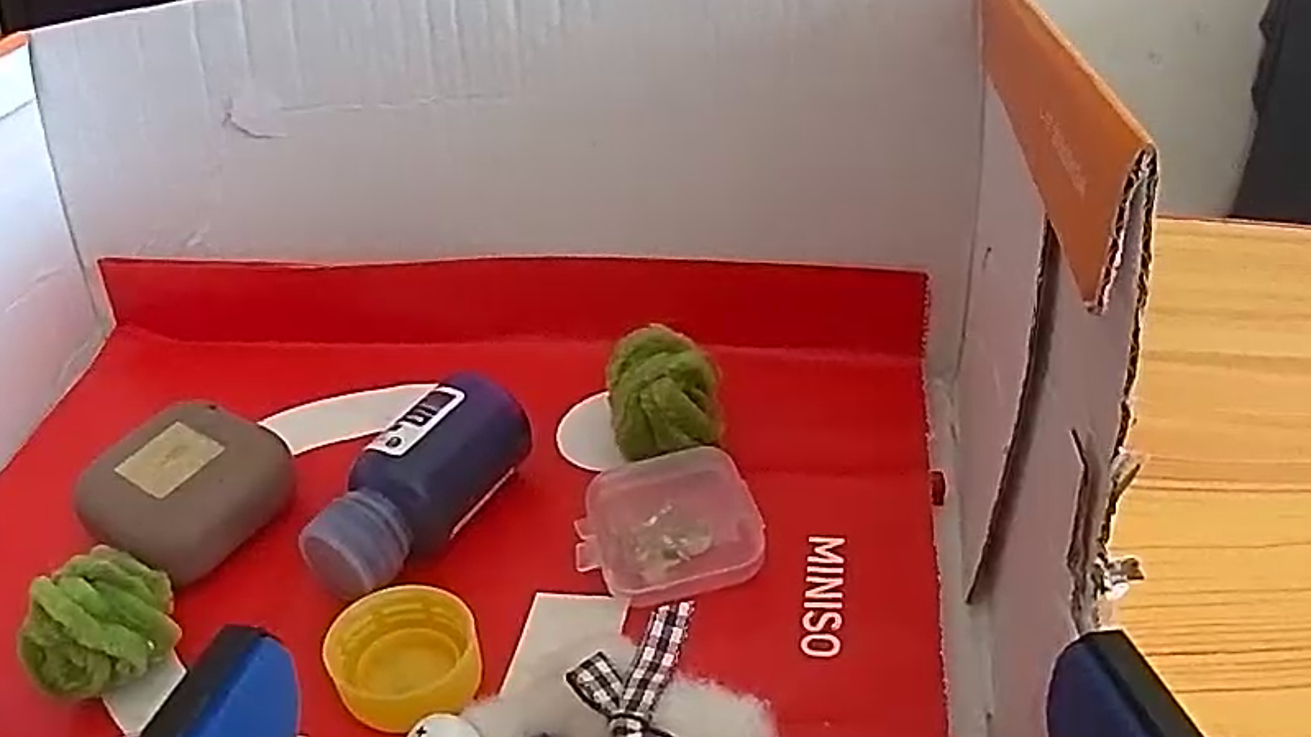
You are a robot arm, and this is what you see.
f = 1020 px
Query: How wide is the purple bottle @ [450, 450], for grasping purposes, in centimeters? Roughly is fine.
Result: 3cm
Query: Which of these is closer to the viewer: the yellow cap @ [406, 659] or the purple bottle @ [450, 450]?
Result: the yellow cap
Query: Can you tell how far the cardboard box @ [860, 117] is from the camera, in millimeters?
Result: 235mm
